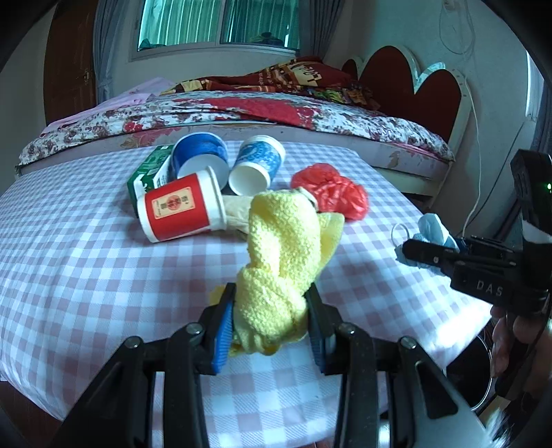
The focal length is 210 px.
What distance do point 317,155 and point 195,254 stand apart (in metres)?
0.356

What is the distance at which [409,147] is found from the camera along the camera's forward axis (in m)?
0.647

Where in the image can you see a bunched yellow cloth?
(286,248)

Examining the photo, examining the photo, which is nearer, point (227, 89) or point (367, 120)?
point (367, 120)

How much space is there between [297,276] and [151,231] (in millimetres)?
148

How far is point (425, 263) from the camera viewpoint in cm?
13.7

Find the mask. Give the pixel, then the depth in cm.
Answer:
(433, 227), 15.5 cm

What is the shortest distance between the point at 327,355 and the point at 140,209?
0.188 meters

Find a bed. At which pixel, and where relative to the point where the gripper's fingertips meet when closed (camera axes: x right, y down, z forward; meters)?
(242, 114), offset (-0.073, -0.356, 0.364)

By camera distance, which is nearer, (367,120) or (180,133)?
(180,133)

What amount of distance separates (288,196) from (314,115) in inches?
22.23

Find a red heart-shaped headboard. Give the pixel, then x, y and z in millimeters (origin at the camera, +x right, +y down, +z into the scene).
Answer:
(411, 83), at (850, -913, 803)

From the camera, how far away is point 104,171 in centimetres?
32.3

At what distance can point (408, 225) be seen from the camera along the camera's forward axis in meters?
0.269

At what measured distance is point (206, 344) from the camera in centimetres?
6.8

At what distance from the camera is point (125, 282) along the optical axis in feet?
0.530

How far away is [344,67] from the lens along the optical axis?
4.624ft

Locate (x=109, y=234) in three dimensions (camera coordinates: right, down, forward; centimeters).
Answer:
(-19.3, -0.1, 20.2)

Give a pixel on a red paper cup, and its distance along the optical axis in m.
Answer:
[181,209], 0.179 m

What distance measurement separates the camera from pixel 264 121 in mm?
517

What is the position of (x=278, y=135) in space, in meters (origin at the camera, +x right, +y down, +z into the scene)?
(0.025, -0.271, 0.533)

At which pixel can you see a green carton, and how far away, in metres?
(148, 172), 0.217 metres

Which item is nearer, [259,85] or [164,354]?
[164,354]
